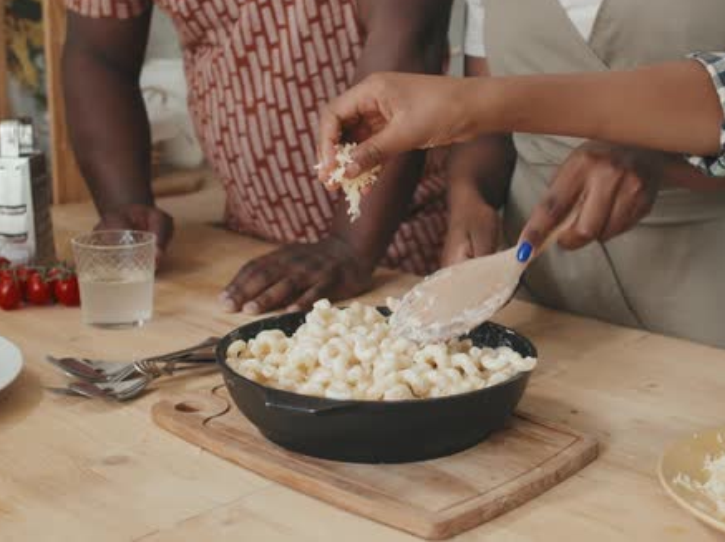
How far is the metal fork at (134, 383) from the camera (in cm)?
116.4
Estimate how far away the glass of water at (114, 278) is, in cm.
142.2
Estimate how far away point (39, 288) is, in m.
1.49
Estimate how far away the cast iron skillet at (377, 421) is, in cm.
96.0
